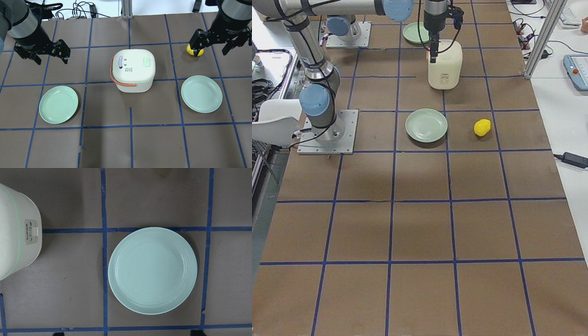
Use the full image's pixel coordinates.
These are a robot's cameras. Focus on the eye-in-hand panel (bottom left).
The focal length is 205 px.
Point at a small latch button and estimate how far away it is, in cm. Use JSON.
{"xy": [32, 231], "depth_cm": 37.5}
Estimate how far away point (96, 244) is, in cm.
47.6
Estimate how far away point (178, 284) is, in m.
0.486
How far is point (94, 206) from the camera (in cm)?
46.2
